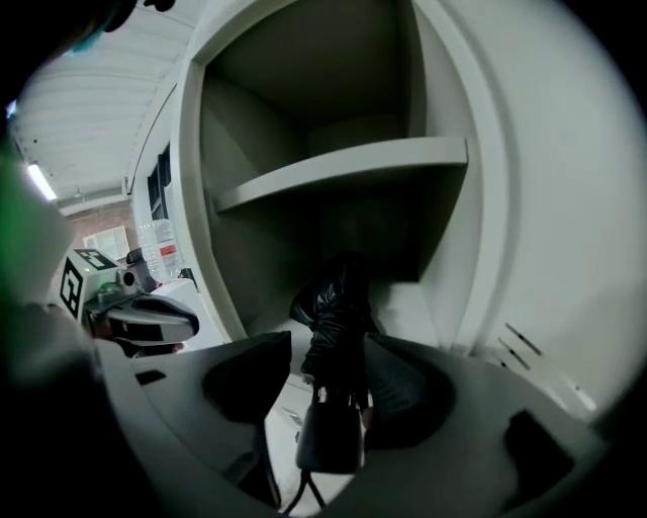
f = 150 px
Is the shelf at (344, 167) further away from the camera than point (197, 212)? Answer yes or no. no
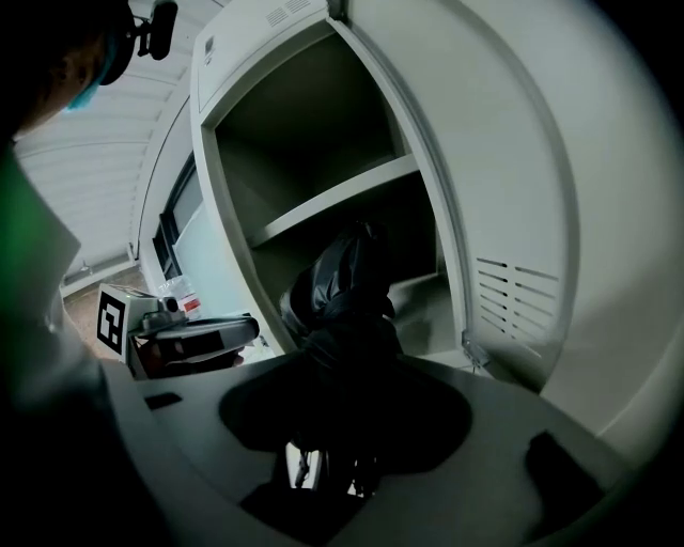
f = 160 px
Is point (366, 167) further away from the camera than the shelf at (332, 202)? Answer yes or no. yes
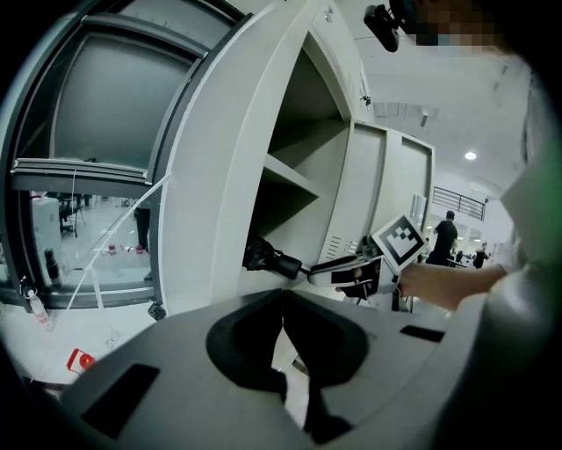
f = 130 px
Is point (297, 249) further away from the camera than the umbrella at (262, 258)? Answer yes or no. yes
